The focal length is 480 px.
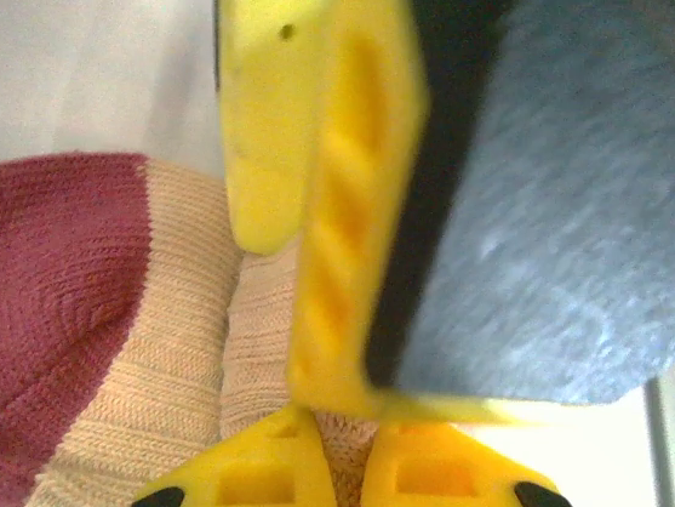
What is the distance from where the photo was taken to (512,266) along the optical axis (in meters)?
0.033

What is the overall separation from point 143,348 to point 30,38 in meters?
0.076

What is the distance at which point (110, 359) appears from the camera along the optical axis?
3.72 inches

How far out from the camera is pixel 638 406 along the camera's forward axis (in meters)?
0.182

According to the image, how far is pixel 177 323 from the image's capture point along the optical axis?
4.02 inches

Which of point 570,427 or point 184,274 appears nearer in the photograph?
point 184,274

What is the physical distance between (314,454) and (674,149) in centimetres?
6.1

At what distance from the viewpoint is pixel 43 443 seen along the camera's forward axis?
0.280ft

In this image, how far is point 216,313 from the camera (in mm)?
107

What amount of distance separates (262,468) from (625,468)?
0.519 ft

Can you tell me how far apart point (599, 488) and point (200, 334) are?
146 mm

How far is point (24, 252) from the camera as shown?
0.301ft

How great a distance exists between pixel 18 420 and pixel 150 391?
2.2cm

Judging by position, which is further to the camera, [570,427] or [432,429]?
[570,427]

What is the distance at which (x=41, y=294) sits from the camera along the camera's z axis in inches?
3.57

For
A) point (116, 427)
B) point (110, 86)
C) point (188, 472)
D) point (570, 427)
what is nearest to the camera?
point (188, 472)

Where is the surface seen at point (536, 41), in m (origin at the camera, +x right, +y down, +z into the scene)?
(0.011, -0.011, 0.025)

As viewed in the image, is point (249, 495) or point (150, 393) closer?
point (249, 495)

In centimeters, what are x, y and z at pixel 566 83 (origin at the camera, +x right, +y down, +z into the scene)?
(1.3, -0.9, 2.6)

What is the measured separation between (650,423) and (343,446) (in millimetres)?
164

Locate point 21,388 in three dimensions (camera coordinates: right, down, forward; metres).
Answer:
(-0.057, 0.024, 0.086)

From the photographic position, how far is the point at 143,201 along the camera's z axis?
0.346 ft

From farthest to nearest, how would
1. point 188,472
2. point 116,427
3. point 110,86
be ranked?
point 110,86 → point 116,427 → point 188,472
